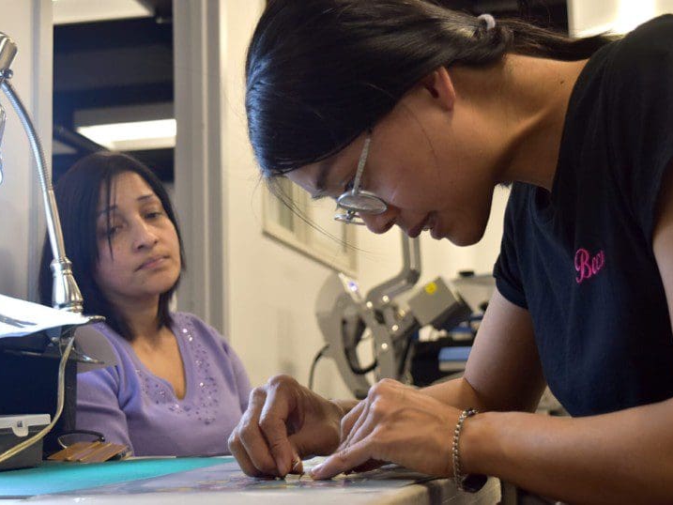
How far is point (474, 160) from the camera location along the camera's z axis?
3.06ft

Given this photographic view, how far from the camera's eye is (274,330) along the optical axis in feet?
9.52

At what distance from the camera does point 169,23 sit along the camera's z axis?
4.21 meters

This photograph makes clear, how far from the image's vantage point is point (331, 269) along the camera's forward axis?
359cm

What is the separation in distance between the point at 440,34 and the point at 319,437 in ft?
1.59

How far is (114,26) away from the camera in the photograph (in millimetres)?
4292

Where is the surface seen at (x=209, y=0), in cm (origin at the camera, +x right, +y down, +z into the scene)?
(-39, -77, 255)

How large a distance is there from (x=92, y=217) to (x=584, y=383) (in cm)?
112

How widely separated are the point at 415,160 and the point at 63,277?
2.16 ft

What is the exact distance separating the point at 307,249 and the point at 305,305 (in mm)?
220

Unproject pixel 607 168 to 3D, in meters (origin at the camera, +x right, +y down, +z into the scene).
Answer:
(0.26, -0.08, 0.80)

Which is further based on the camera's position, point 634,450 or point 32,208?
point 32,208

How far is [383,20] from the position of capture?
2.89 feet

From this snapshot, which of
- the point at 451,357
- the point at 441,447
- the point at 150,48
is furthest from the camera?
the point at 150,48

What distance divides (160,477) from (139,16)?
12.2 feet

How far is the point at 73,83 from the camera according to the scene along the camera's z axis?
498cm

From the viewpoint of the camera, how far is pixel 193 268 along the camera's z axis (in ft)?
7.98

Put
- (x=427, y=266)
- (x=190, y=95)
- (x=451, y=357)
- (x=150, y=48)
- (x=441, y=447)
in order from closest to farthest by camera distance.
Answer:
(x=441, y=447), (x=190, y=95), (x=451, y=357), (x=150, y=48), (x=427, y=266)

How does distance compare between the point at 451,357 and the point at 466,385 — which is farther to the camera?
the point at 451,357

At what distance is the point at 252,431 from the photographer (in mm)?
879

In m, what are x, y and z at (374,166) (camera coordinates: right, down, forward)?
(0.04, -0.10, 0.92)

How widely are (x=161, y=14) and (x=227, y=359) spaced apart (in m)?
2.75

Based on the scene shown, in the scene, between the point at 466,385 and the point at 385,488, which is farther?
the point at 466,385
